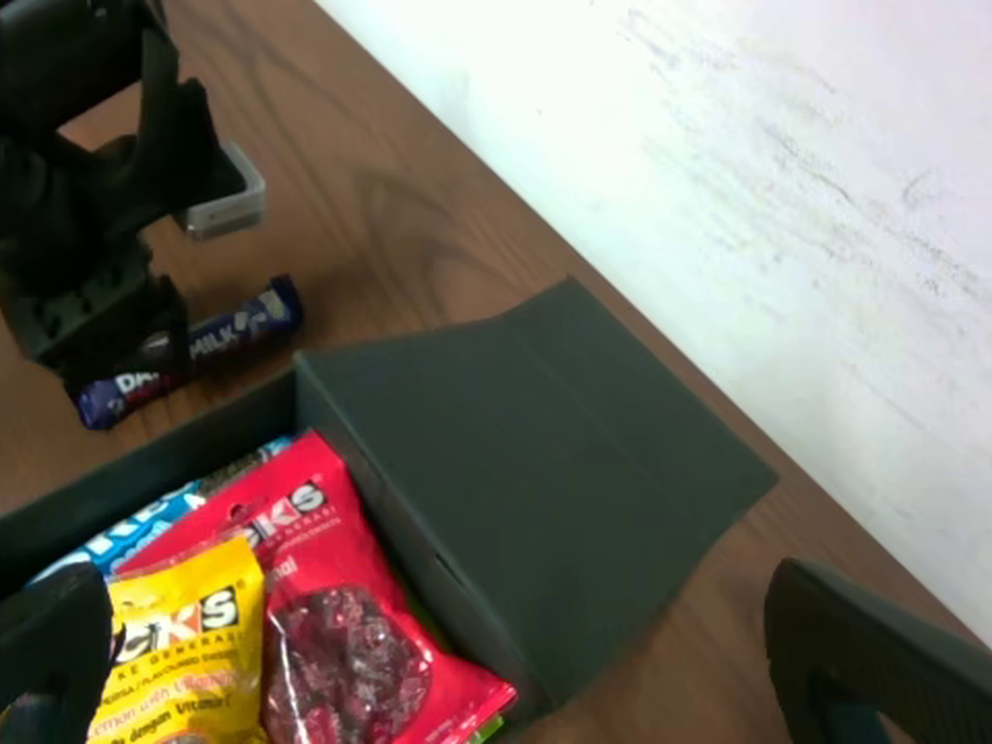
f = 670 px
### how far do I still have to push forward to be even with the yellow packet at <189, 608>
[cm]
13.5 centimetres

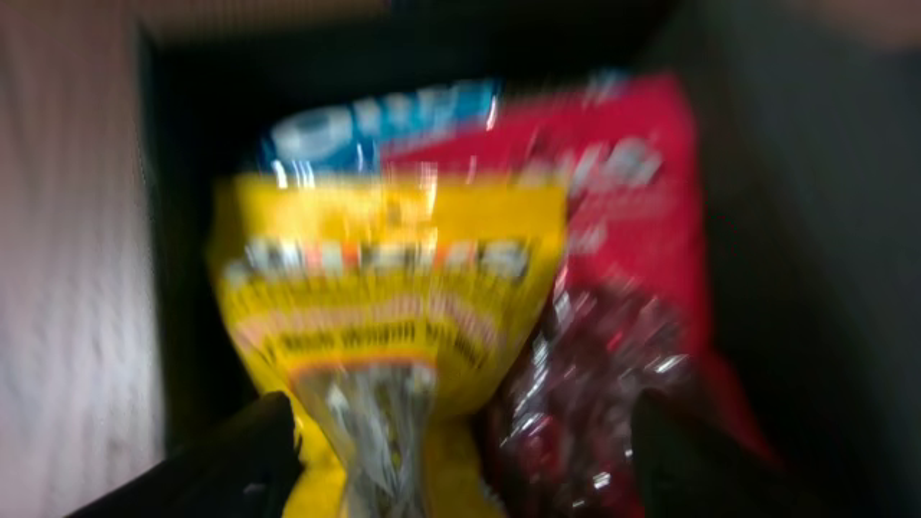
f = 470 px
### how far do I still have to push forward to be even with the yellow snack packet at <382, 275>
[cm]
4.0 centimetres

